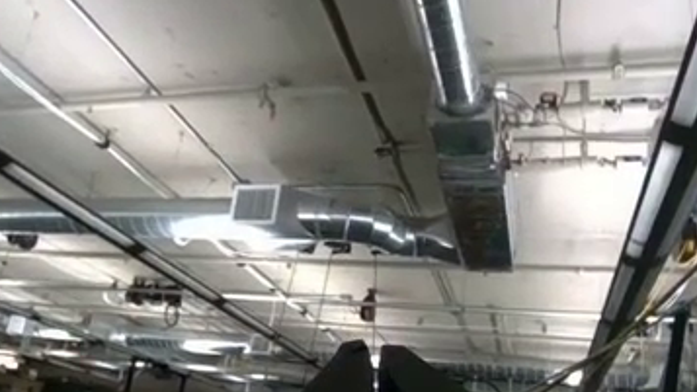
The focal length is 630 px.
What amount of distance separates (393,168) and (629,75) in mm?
1218

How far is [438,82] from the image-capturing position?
2231 millimetres

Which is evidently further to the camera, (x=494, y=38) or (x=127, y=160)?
(x=127, y=160)

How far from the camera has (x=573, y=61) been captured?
2389mm

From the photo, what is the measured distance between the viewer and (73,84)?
303.2 cm

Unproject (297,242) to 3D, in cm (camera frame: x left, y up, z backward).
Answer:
(28.2, -26.1, -345.3)

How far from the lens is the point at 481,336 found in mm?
4663

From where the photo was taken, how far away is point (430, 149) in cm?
306.2

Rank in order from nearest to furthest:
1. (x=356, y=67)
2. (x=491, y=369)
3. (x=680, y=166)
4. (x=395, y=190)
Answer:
(x=680, y=166), (x=356, y=67), (x=395, y=190), (x=491, y=369)

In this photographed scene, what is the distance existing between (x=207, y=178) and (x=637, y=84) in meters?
2.250

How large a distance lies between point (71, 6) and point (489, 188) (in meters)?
1.858

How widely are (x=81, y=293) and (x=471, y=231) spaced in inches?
132.88

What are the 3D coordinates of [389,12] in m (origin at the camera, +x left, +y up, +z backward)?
(-0.143, 0.655, -2.362)

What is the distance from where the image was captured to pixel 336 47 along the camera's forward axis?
2.565 meters

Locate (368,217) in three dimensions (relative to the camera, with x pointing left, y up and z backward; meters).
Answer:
(-0.096, -0.117, -3.307)

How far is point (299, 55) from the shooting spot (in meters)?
2.642

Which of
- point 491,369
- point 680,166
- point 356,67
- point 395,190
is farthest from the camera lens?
point 491,369

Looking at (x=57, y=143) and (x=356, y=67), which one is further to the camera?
(x=57, y=143)

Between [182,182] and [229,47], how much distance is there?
1292mm

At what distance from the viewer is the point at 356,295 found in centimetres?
471.3

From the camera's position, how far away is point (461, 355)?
4770 mm

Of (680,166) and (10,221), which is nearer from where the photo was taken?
(680,166)

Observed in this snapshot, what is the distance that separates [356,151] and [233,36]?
877 mm
